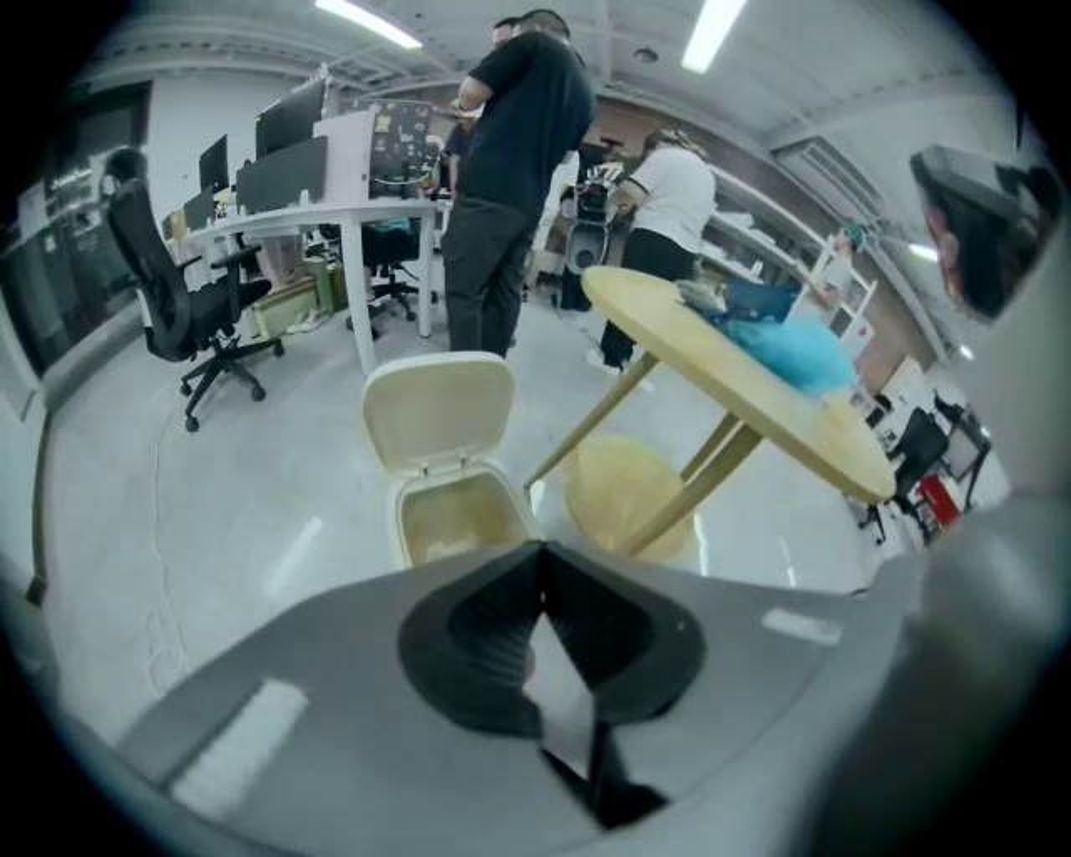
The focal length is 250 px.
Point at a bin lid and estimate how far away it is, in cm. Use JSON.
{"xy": [432, 412], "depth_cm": 28.9}
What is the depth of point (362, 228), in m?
1.05
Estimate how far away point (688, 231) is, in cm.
94.8
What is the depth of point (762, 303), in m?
0.22
